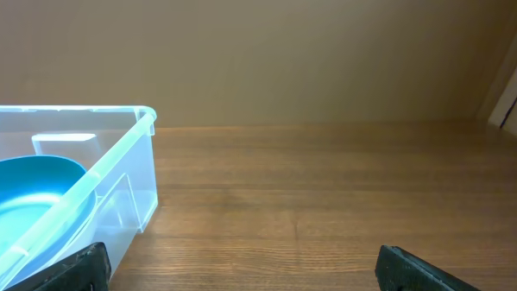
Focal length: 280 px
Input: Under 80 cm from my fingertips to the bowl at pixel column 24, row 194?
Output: Yes
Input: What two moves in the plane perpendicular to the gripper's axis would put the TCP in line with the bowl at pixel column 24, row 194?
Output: Left by 29.4 cm, then down by 12.5 cm
